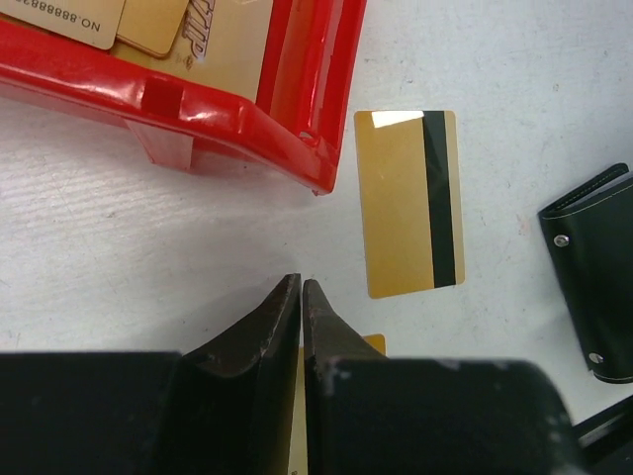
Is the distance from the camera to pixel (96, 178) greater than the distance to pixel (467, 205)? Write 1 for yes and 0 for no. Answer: 0
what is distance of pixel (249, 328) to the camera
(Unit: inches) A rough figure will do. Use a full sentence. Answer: The camera sees pixel (249, 328) at a depth of 4 in.
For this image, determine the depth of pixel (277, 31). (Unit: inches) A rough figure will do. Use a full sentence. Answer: Seen from the camera, pixel (277, 31) lies at a depth of 6 in.
